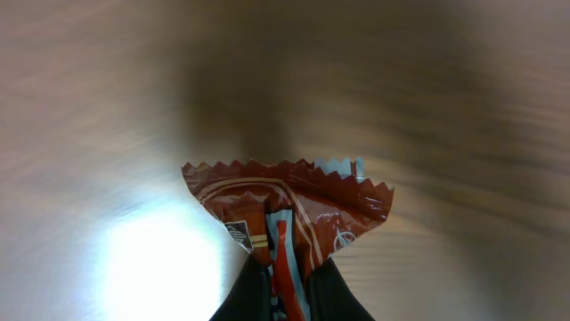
> Please compare point column 448, row 93 and point column 163, row 17 and say which is nearer to the camera.
point column 163, row 17
> distance from camera to point column 46, row 167?
12.8 cm
> Figure out whether point column 44, row 155 or point column 256, row 259 is nearer the camera.
point column 256, row 259
> Depth reading at point column 376, row 268?
18.2 cm
> If I drew a straight line from point column 163, row 17 to point column 46, row 167, how long would it be?
8.6 cm
